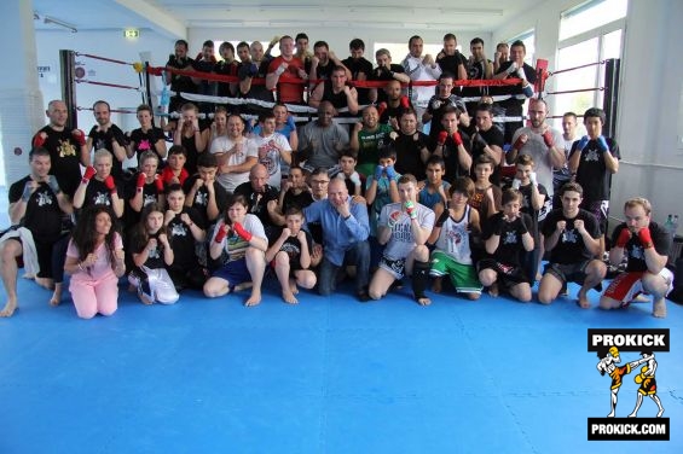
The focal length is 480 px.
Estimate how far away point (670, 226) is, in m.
5.285
